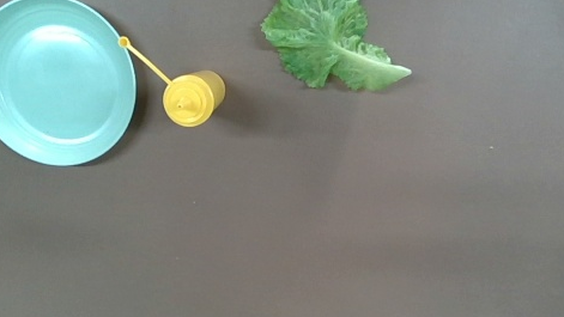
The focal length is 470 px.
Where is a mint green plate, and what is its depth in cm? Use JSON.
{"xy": [52, 71], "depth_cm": 56.0}
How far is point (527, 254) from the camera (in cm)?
60.7
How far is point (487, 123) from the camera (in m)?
0.565
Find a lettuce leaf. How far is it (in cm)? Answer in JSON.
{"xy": [315, 25], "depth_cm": 52.6}
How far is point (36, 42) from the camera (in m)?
0.551
